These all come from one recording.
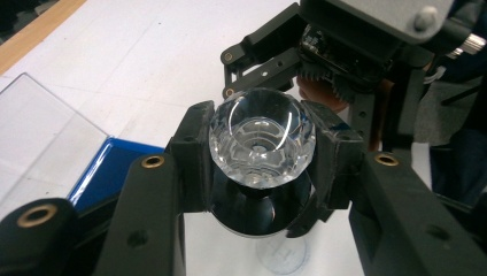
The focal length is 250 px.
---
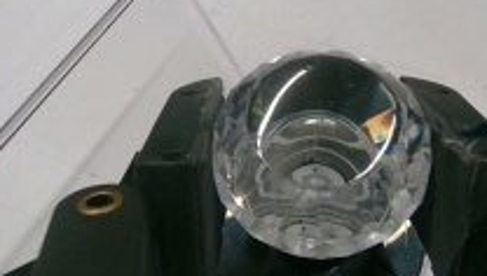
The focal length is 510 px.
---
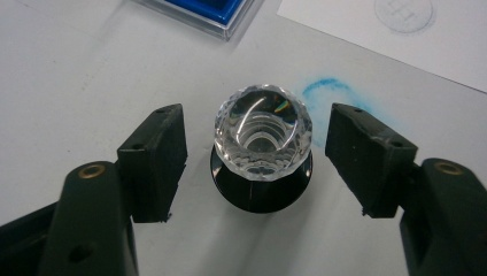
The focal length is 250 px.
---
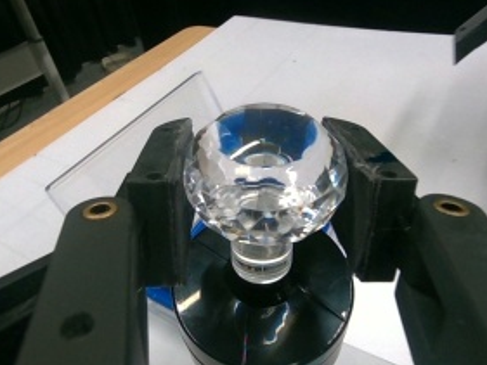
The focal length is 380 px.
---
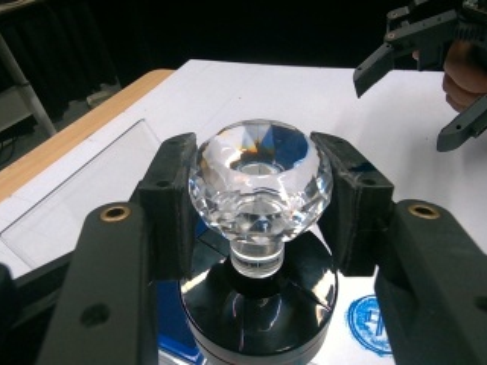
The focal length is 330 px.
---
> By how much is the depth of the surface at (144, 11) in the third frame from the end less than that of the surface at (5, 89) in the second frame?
10 centimeters
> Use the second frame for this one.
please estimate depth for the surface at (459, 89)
roughly 25 centimeters
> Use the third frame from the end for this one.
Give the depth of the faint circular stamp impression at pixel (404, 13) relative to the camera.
roughly 18 centimeters
